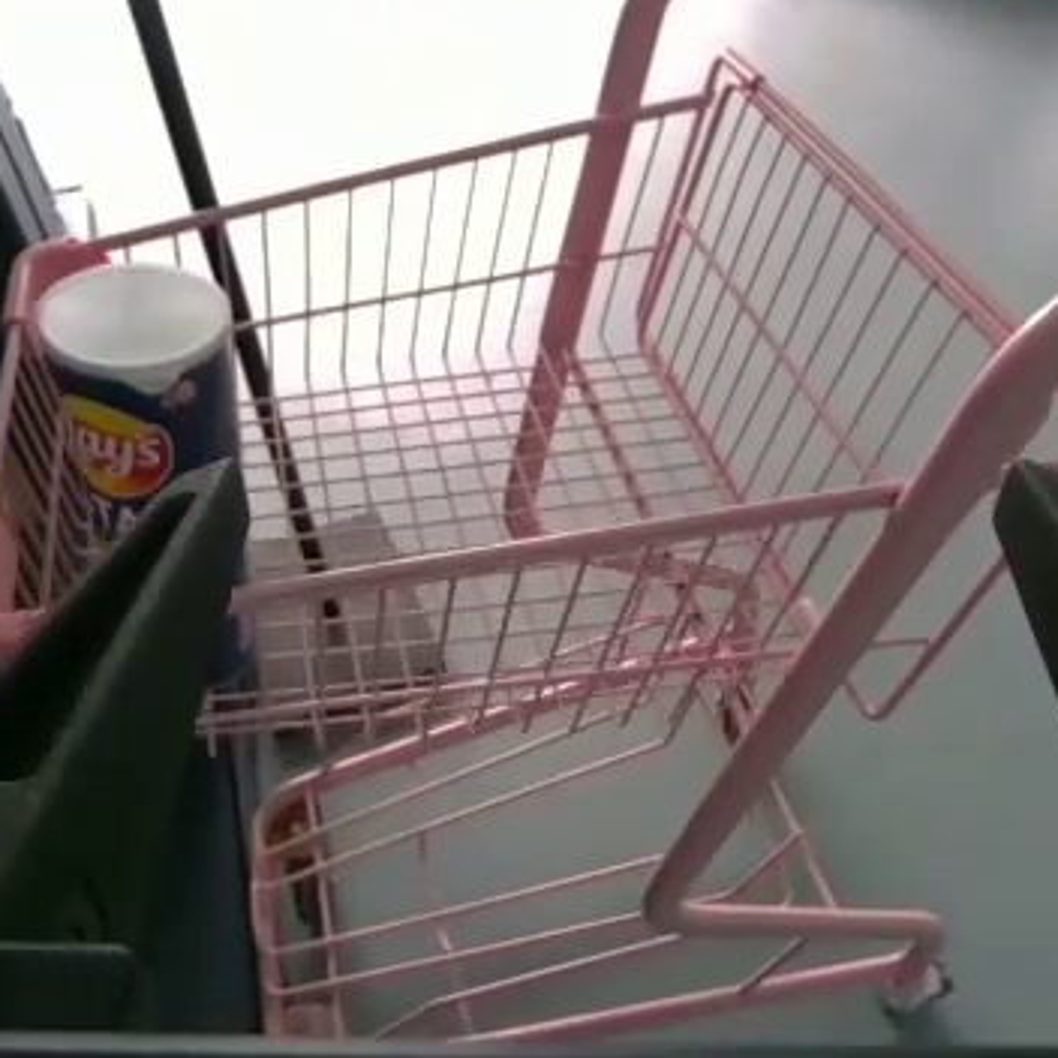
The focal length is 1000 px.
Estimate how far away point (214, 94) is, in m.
2.41
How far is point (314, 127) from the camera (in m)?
2.31
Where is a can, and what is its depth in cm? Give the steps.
Pixel: (133, 317)
Edges: (67, 418), (232, 374)
Size in pixels = √((232 - 67)² + (418 - 374)²) = 171 px
True size ≈ 6.4 cm
Distance from the camera = focal length · true size / size in pixels = 1000 · 6.4 / 171 = 37.4 cm
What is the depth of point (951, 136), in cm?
226.3
